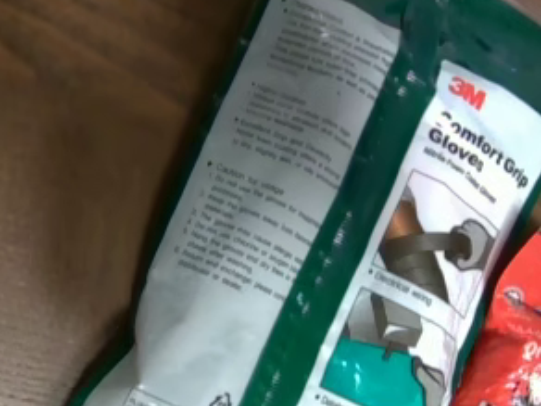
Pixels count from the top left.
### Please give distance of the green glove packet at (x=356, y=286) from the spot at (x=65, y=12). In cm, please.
around 14.3 cm

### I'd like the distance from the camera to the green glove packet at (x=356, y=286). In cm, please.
around 20.7 cm

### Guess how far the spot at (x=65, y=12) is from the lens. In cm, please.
around 21.8 cm

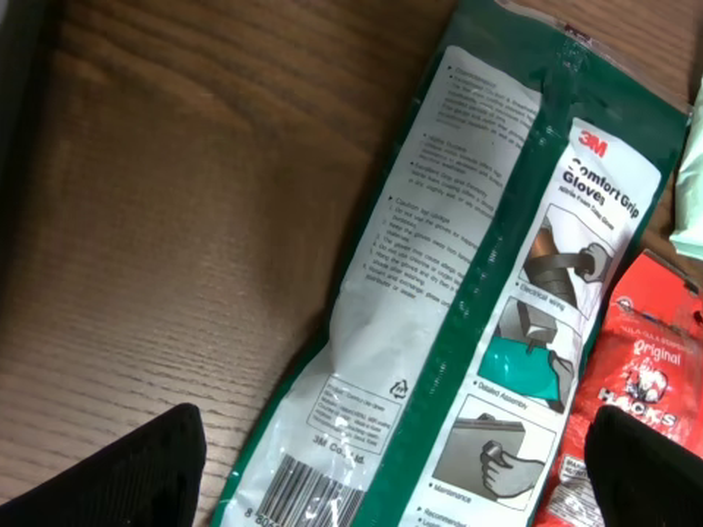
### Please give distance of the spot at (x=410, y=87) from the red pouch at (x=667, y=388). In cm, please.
around 18.6 cm

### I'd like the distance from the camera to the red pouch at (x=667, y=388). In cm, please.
around 20.4 cm

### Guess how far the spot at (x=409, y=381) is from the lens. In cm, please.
around 19.2 cm

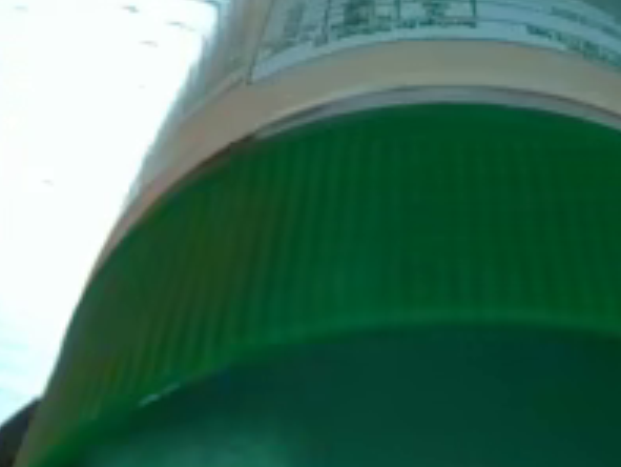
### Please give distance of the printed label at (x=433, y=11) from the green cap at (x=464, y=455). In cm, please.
around 4.2 cm

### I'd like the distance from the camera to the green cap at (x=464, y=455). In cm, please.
around 5.9 cm

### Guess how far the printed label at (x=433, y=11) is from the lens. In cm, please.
around 8.6 cm

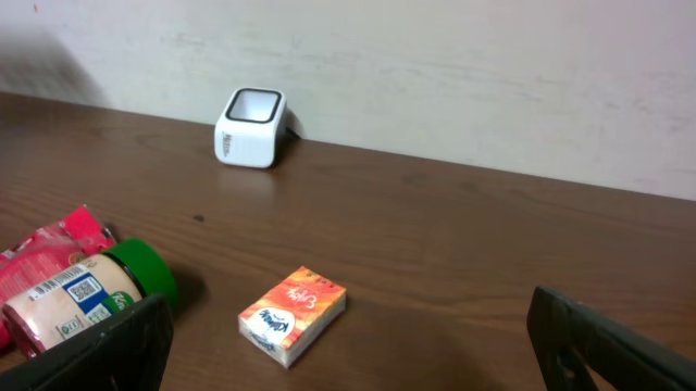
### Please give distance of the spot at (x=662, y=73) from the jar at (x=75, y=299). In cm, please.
around 68.9 cm

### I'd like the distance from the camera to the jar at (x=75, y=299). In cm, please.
around 21.4 cm

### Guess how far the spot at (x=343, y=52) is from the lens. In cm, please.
around 54.5 cm

